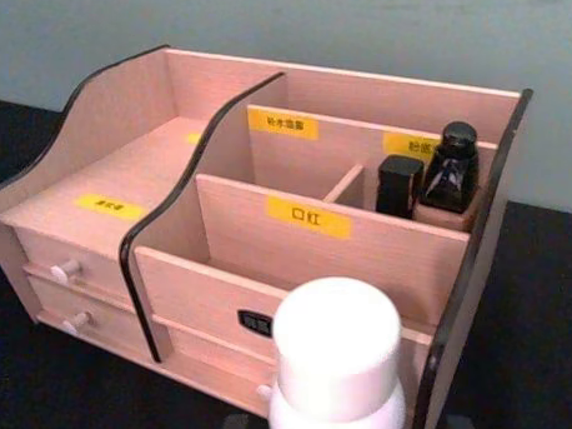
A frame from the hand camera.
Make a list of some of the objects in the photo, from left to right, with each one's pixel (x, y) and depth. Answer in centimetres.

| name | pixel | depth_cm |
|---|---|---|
| black plastic part | [259, 323] | 23.9 |
| black plastic part | [400, 178] | 24.7 |
| black glass bottle | [451, 178] | 23.8 |
| black cosmetic bottle cap | [458, 139] | 23.2 |

